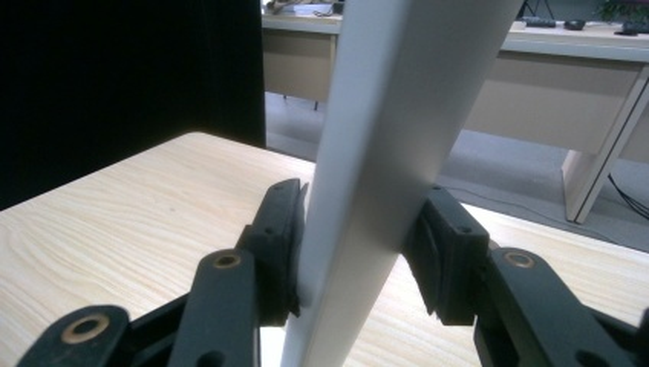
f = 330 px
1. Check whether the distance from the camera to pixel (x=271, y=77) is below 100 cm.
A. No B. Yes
A.
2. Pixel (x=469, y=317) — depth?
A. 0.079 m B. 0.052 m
A.
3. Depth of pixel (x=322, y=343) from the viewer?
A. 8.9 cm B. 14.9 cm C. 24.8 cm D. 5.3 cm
A.
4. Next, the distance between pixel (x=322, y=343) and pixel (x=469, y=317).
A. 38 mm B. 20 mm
A.
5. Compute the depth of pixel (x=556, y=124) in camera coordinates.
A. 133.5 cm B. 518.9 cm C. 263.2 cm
A.
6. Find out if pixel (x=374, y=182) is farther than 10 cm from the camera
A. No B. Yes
A.
